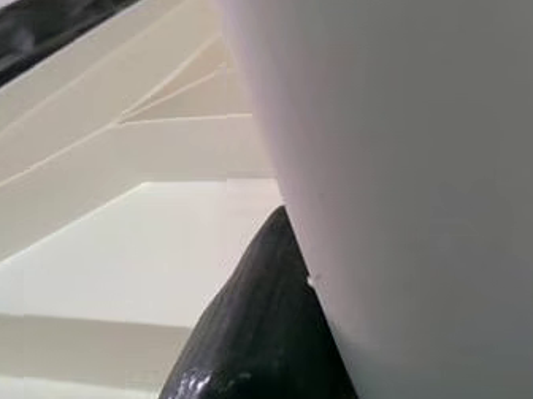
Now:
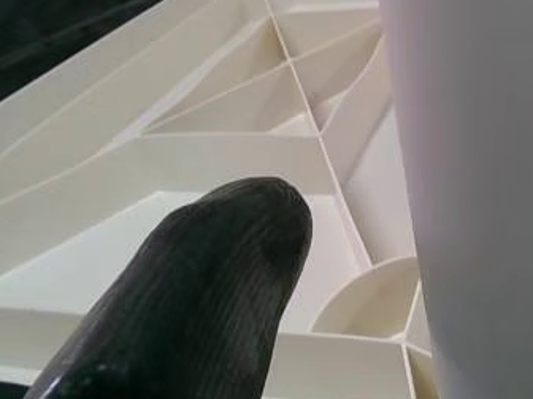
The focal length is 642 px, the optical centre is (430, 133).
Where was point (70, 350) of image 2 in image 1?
on the gripper
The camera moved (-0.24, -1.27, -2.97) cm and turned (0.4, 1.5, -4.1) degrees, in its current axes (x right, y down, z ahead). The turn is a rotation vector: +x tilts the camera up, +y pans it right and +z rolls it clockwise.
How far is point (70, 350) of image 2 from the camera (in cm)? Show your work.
Match in image 1: it moves with the camera, so can't triangulate
Depth ≈ 6.0 cm
